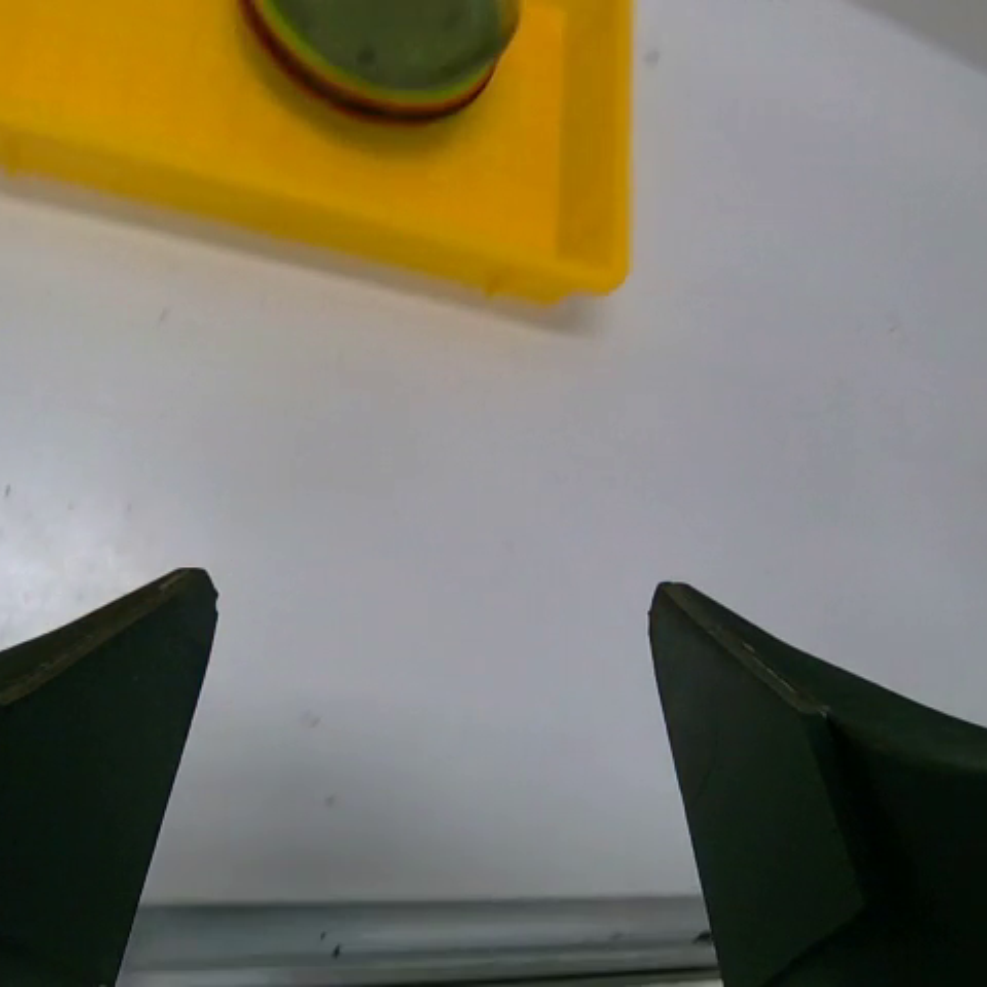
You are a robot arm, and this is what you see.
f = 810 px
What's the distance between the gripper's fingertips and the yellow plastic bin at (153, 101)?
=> 38.4 centimetres
